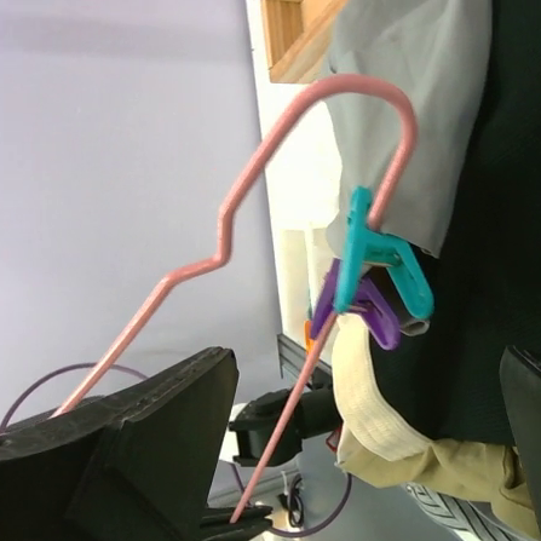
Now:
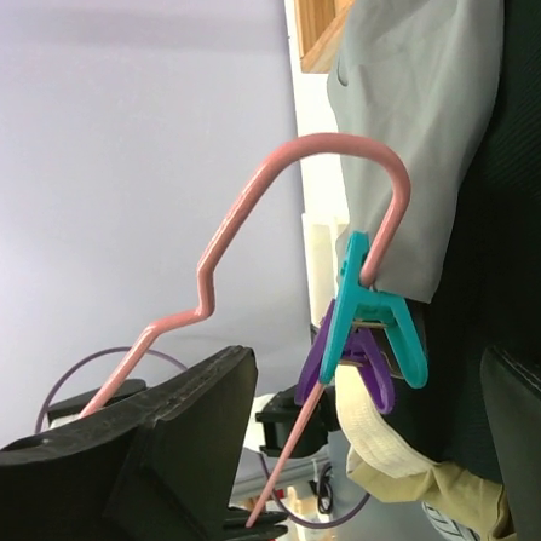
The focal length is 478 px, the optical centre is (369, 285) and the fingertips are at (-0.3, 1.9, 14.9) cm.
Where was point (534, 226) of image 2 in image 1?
[535, 201]
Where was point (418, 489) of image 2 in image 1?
[414, 470]
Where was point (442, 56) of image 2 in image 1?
[435, 41]
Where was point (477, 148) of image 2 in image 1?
[472, 126]
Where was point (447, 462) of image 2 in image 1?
[444, 439]
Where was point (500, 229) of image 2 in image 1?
[502, 207]
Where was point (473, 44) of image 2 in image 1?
[466, 30]
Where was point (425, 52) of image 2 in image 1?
[417, 40]
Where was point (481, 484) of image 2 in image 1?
[483, 450]
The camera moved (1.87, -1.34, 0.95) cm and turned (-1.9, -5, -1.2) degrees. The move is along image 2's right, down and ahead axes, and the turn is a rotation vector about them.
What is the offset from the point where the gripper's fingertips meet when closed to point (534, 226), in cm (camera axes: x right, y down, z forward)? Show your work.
Match in image 1: (535, 201)
Lens distortion: small
Corrected for the turn = (535, 201) rotated by (1.9, 5, 1.2) degrees = (587, 185)
Shift in x = 587 - 534 = 53 px
Pixels from centre = 587 - 369 = 218 px
Depth = (focal length * move right - pixels from centre * move ahead) / shift = (478 * 1.87 - 218 * 0.95) / 53 = (893.86 - 207.1) / 53 = 686.76 / 53 = 13.0 cm
Right of the camera = (x - centre x) * depth / focal length = (534 - 369) * 13.0 / 478 = 4.5 cm
Down from the camera = (y - centre y) * depth / focal length = (226 - 285) * 13.0 / 478 = -1.6 cm
Offset = (right, down, depth) - fingertips = (4.5, -1.6, 13.0) - (-0.3, 1.9, 14.9) = (4.8, -3.5, -1.9) cm
Between the fingers? no
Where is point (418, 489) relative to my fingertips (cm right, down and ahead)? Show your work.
Match in image 1: (414, 470)
Lens distortion: small
Corrected for the turn = (414, 470) rotated by (1.9, 5, 1.2) degrees = (452, 455)
Shift in x = 452 - 418 = 34 px
Pixels from centre = 452 - 369 = 83 px
Depth = (focal length * move right - pixels from centre * move ahead) / shift = (478 * 1.87 - 83 * 0.95) / 34 = (893.86 - 78.85) / 34 = 815.01 / 34 = 24.0 cm
Right of the camera = (x - centre x) * depth / focal length = (418 - 369) * 24.0 / 478 = 2.5 cm
Down from the camera = (y - centre y) * depth / focal length = (489 - 285) * 24.0 / 478 = 10.2 cm
Offset = (right, down, depth) - fingertips = (2.5, 10.2, 24.0) - (-0.3, 1.9, 14.9) = (2.8, 8.3, 9.1) cm
Between the fingers? no
